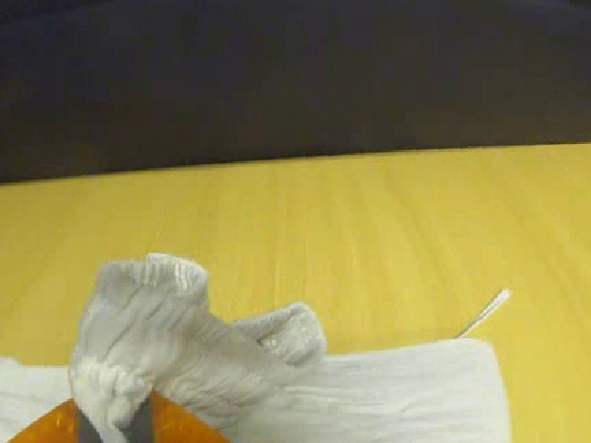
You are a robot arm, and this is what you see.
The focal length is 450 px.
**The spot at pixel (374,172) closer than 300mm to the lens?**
No.

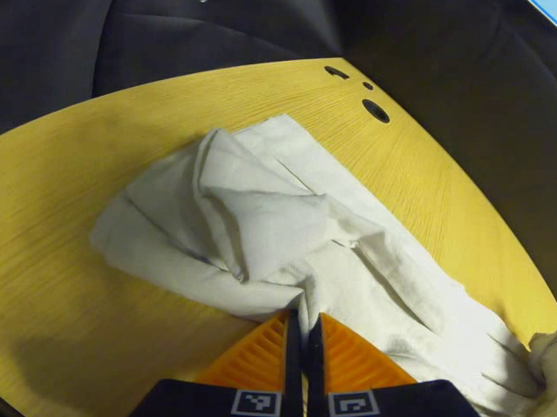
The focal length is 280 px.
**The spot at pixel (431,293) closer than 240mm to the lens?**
Yes.

